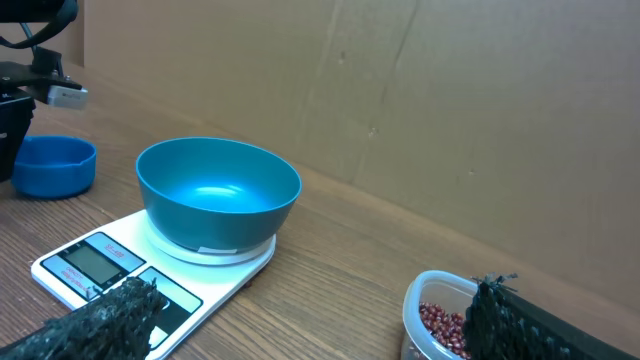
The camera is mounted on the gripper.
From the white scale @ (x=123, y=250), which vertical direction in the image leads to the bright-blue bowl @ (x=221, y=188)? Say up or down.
up

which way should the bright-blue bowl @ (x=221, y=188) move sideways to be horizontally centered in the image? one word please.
right

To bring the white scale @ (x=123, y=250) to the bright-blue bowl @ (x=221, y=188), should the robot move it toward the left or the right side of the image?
right

